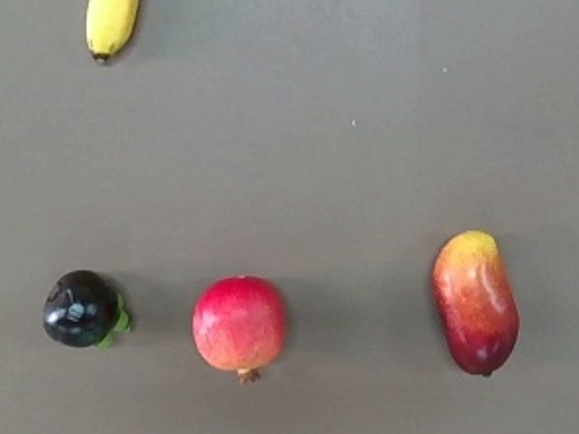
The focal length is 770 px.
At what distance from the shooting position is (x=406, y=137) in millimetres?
649

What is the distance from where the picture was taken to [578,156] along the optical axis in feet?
2.115

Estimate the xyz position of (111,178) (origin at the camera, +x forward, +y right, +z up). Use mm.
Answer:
(666, -152, 34)

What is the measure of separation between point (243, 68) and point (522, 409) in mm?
392

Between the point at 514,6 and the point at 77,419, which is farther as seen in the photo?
the point at 77,419

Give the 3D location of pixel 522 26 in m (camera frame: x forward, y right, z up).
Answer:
(0.629, 0.198, 0.162)

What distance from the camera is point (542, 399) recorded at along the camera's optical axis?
0.682m

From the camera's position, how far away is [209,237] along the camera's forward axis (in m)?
0.670

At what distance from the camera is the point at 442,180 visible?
0.653 m

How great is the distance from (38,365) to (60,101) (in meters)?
0.234

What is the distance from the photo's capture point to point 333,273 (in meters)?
0.671

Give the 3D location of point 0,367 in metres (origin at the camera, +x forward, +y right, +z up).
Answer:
(0.697, -0.253, -0.132)

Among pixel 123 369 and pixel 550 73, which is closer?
pixel 550 73

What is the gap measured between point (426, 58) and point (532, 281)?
8.54 inches

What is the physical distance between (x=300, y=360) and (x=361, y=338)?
2.26 inches

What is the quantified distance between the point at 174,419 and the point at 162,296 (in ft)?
0.369

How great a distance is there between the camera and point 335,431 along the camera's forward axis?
27.33 inches

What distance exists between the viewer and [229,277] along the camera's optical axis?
2.216 feet

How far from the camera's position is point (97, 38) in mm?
621

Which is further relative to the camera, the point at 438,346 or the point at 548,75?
the point at 438,346

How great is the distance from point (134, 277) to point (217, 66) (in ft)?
0.645
